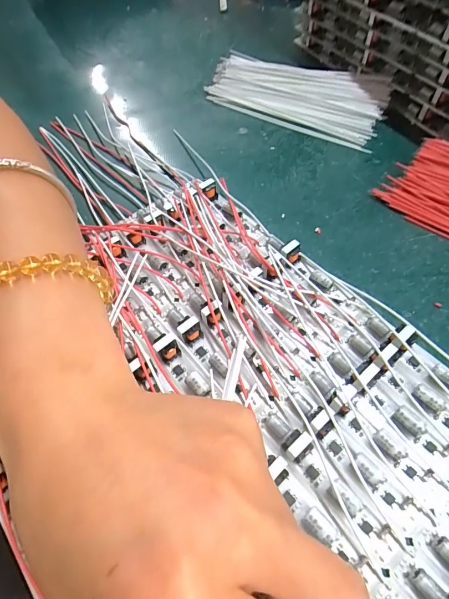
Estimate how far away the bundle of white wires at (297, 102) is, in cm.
28.7
